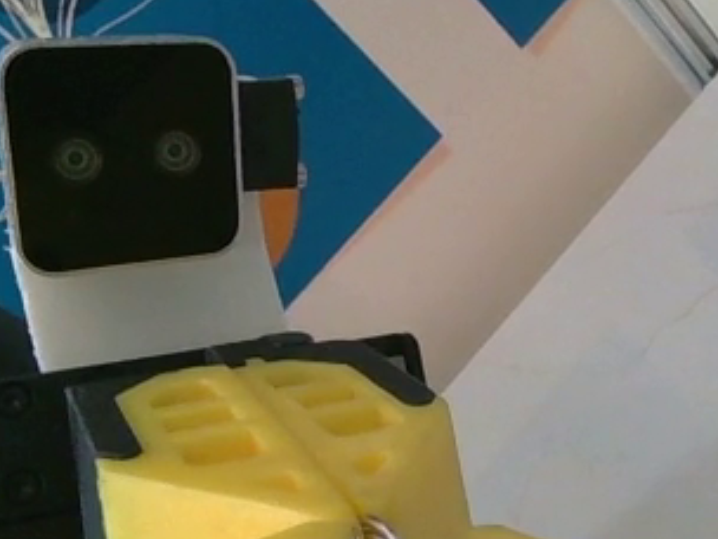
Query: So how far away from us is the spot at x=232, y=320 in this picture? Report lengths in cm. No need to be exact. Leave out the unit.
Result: 19
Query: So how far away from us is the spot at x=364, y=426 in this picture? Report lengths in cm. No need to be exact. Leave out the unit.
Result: 13
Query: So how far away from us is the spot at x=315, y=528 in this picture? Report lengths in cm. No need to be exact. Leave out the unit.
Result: 9
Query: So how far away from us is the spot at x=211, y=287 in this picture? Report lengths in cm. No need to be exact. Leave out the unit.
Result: 19
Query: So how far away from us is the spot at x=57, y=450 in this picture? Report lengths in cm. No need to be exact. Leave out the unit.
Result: 17
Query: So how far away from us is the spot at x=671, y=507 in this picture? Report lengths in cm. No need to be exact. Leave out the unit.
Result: 50
